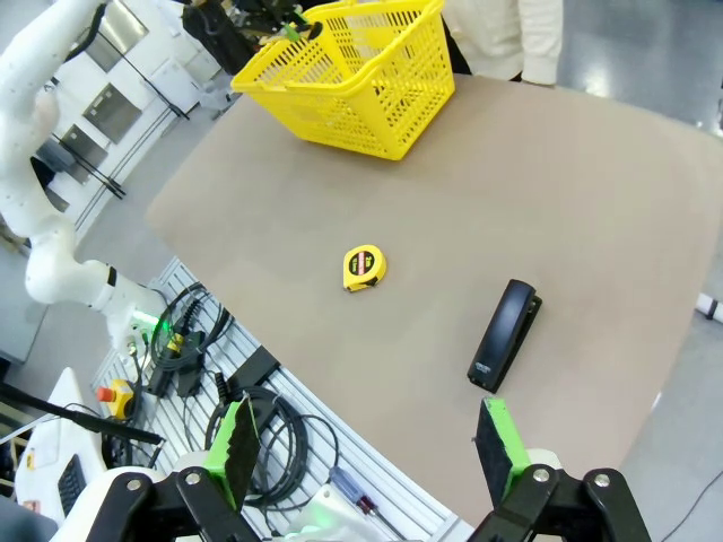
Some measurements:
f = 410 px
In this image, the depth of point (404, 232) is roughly 56.8 centimeters.
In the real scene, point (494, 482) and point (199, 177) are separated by 100.6 centimeters, point to point.
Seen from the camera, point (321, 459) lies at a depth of 61.9 centimeters.
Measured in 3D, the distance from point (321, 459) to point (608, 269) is 50.7 centimeters.
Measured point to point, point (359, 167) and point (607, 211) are 40.4 centimeters apart.
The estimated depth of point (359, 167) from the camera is 67.9 centimeters.
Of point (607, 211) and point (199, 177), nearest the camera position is point (607, 211).
